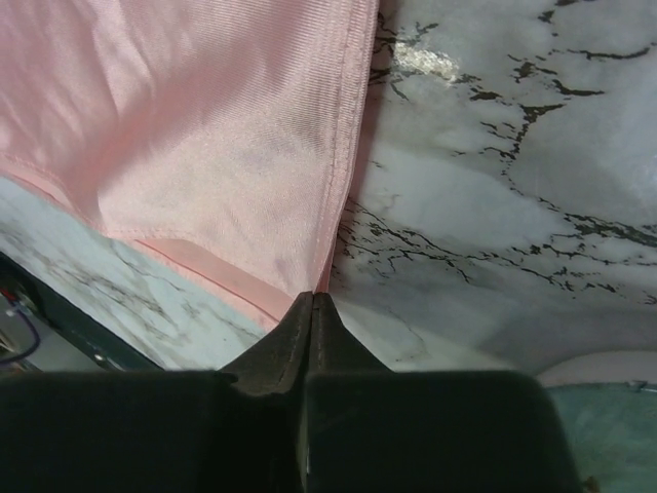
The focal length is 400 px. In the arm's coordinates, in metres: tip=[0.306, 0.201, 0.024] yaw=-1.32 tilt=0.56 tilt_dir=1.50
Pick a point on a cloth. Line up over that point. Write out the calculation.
Cloth: pixel (190, 125)
Where the gripper would land: (326, 288)
Offset right in the image ≈ -0.052 m
Offset up in the image ≈ 0.055 m
Image right, in the arm's axes = (cos(yaw), sin(yaw)) = (cos(-1.32), sin(-1.32)) = (0.248, -0.969)
Image up, in the arm's axes = (-sin(yaw), cos(yaw)) = (0.969, 0.248)
Move = offset right × image right + offset up × image up = -0.052 × (0.248, -0.969) + 0.055 × (0.969, 0.248) = (0.040, 0.064) m
New position = tip + move = (0.306, 0.201) + (0.040, 0.064) = (0.346, 0.265) m
Length of the move = √(0.040² + 0.064²) = 0.075 m
Lined up to begin with (within 0.02 m)? 0.075 ≥ 0.02, so no
